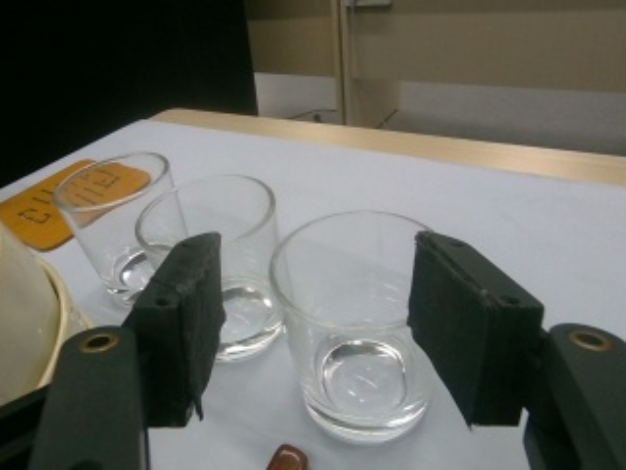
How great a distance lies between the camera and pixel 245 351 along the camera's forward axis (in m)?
0.239

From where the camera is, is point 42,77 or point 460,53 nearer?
point 42,77

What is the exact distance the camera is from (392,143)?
0.498 metres

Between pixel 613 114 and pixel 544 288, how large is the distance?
2.208 meters

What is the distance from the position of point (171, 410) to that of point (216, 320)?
0.078ft

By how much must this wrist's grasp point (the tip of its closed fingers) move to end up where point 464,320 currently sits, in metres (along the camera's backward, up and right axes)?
(0.031, -0.009, 0.028)

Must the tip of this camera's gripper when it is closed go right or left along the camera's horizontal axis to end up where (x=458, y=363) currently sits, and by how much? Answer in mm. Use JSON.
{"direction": "right", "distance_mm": 28}

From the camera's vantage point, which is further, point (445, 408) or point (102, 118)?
point (102, 118)

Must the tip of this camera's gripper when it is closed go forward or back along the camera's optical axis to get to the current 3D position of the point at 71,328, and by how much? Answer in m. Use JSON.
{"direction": "forward", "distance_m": 0.038}

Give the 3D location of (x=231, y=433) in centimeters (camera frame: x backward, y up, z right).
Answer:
(-20.7, -9.8, -4.0)

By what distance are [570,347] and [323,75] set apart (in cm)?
189.8

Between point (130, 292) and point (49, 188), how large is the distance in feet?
0.836

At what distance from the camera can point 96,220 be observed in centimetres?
23.6

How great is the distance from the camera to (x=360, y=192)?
14.94 inches

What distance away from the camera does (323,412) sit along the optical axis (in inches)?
7.48

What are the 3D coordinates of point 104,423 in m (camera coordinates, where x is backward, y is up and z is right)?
(-0.049, -0.023, -0.025)

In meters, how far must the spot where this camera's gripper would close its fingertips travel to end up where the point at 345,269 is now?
0.100

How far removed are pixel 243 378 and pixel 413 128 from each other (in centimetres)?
205.8

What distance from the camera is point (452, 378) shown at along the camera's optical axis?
0.285 ft

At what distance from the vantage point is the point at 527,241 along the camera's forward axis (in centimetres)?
30.6

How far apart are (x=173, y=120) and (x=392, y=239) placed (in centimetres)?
54.6

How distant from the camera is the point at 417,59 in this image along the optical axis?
1.595m

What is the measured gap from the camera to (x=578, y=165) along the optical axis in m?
0.421

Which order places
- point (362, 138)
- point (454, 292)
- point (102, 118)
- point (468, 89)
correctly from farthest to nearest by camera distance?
point (468, 89), point (102, 118), point (362, 138), point (454, 292)

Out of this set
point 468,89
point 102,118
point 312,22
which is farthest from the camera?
point 468,89

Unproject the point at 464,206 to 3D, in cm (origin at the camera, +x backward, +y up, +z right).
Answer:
(-34.8, 2.3, 12.0)

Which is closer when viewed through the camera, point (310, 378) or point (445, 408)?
point (310, 378)
